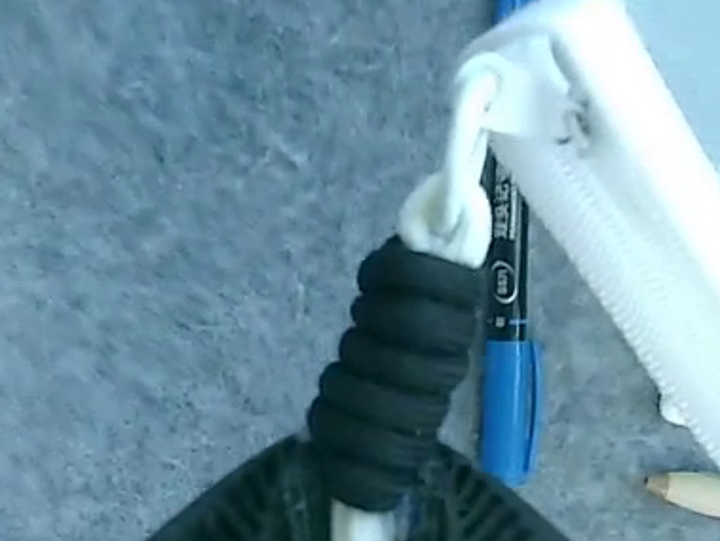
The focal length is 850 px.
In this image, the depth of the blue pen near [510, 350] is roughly 23.1 centimetres.
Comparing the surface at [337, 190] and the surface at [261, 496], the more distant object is the surface at [337, 190].
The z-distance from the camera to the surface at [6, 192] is 24.2 centimetres.
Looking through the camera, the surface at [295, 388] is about 24.1 centimetres away.
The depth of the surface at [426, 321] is 10.7 centimetres.
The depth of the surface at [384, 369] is 11.0 centimetres.
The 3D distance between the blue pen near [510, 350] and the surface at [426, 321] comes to 12.9 centimetres.
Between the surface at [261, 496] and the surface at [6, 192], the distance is 16.3 centimetres.
